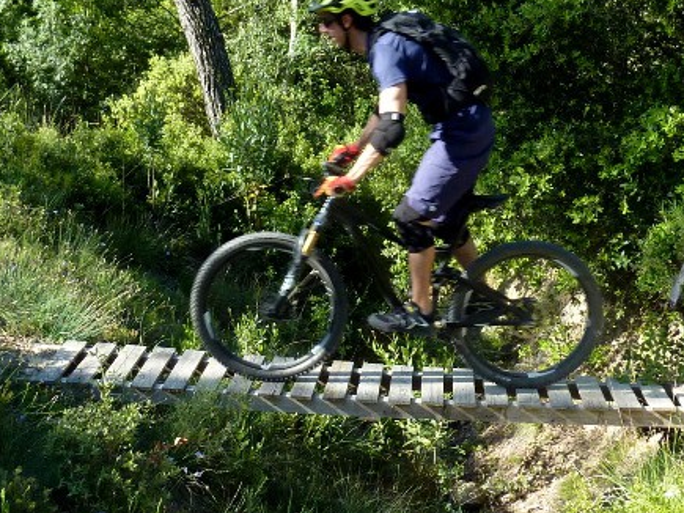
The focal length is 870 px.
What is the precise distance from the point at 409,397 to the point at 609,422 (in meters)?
1.37

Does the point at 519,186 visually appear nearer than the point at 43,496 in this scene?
No

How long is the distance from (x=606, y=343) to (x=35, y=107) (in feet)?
32.3

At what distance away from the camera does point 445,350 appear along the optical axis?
770 centimetres

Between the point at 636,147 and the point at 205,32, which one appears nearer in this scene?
the point at 636,147

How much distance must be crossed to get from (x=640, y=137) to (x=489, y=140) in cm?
256

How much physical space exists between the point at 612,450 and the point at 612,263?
1698mm

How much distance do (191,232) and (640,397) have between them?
507cm

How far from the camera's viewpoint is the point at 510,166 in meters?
7.40

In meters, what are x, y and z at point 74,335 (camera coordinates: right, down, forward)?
(-2.01, 0.59, 6.59)

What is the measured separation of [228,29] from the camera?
14.9m

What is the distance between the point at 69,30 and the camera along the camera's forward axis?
1450 cm

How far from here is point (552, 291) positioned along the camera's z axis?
6.39m

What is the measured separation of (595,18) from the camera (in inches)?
288

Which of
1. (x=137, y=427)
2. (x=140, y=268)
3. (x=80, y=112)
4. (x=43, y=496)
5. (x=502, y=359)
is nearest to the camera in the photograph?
(x=43, y=496)

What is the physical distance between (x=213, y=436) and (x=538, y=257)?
8.02ft

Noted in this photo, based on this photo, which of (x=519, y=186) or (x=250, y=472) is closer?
(x=250, y=472)

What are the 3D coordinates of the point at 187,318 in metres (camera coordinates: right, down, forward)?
(-1.34, 0.54, 7.63)

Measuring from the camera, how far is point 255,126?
9017 millimetres

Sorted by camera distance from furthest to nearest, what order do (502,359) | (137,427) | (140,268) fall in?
1. (140,268)
2. (502,359)
3. (137,427)

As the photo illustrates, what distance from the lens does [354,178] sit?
192 inches

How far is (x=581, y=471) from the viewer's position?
6.61m

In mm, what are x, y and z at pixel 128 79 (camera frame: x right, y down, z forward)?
(-3661, -3049, 14882)
